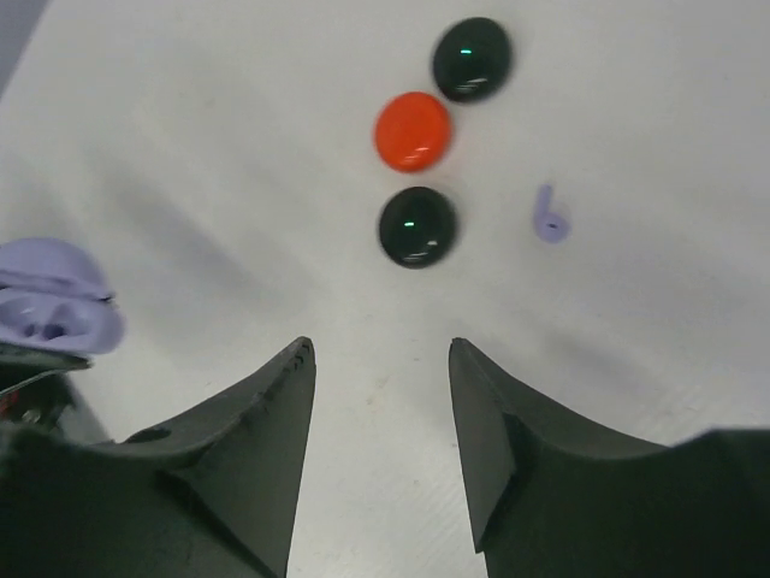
> how far in front of the tool tip is the lilac charging case at (57,307), along the approach
2.6 centimeters
> Determine whether the lilac earbud at (551,228) is positioned to the right of the gripper in the frame.
A: Yes
B: No
A
> How far must the arm move sideways so the gripper is aligned with the lilac charging case at (57,307)?
A: left by 12.4 centimeters
B: right by 12.4 centimeters
A
> Along the approach direction, how far must the gripper still advance to reach the lilac earbud at (551,228)?
A: 20.8 centimeters
B: 5.5 centimeters
C: 10.7 centimeters
D: 40.4 centimeters
C
